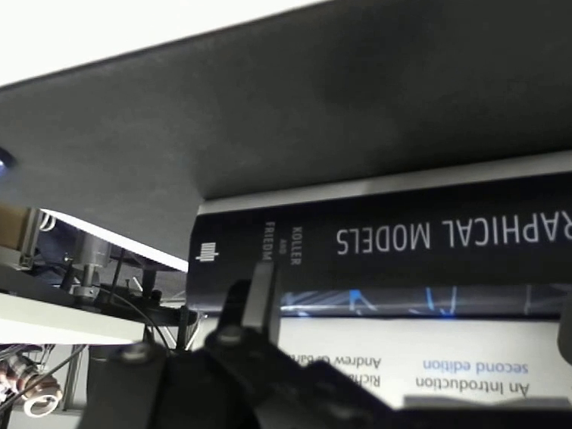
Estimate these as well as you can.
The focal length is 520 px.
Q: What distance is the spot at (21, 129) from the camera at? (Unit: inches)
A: About 6.6 inches
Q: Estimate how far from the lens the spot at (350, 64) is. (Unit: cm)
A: About 12.4 centimetres
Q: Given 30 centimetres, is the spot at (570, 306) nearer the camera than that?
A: Yep
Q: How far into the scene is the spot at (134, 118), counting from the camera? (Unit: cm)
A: About 15.7 centimetres
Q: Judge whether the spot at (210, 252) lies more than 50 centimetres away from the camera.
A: Nope
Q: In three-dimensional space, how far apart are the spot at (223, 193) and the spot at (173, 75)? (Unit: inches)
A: About 3.1 inches
